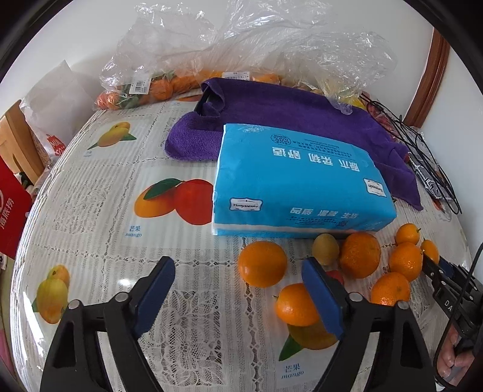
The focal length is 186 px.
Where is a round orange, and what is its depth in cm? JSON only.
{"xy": [262, 263], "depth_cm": 11.7}
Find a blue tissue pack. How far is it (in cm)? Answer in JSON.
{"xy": [299, 181], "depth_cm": 11.5}
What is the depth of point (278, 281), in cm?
12.3
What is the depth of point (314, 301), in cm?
8.7
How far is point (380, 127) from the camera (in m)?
0.251
